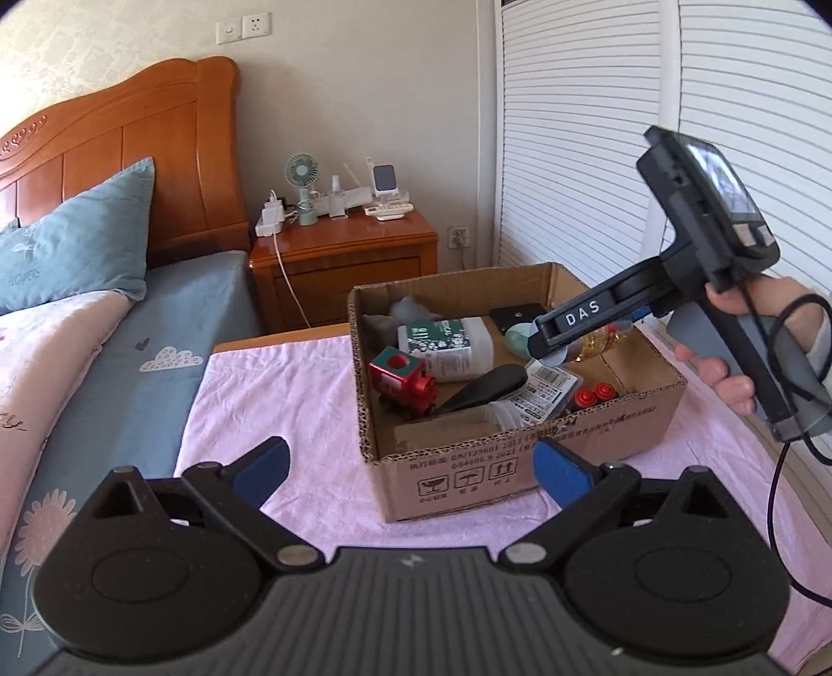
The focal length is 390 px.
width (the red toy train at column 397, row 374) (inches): 1.7
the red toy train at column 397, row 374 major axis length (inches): 2.4
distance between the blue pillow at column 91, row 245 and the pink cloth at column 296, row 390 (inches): 31.0
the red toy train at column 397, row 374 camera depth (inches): 11.8
